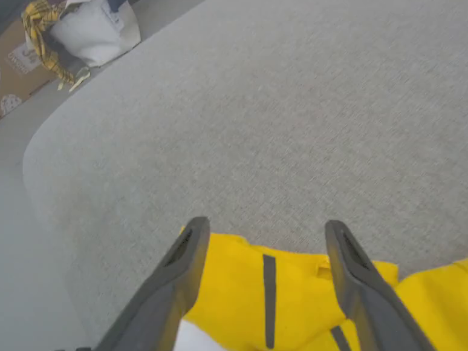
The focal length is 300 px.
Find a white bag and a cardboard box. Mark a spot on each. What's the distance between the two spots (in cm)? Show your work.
White bag: pixel (98, 32), depth: about 122.5 cm
Cardboard box: pixel (6, 75), depth: about 126.2 cm
Offset in the image plane: about 45.7 cm
Depth offset = 126.2 - 122.5 = 3.7 cm
Total distance = sqrt(offset in the image plane^2 + depth offset^2) = sqrt(45.7^2 + 3.7^2) = 45.8 cm
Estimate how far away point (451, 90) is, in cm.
21.6
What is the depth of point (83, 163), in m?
0.318
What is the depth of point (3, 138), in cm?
134.3
